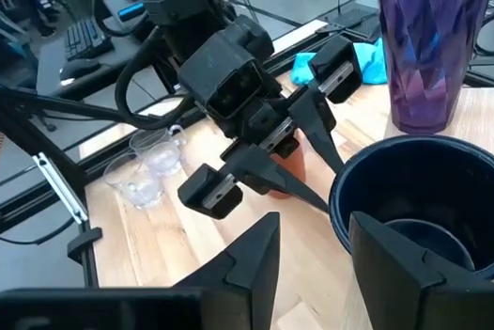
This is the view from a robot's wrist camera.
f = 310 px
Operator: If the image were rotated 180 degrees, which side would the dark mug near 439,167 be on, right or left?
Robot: Left
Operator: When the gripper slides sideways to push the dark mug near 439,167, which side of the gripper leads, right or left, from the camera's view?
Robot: Right
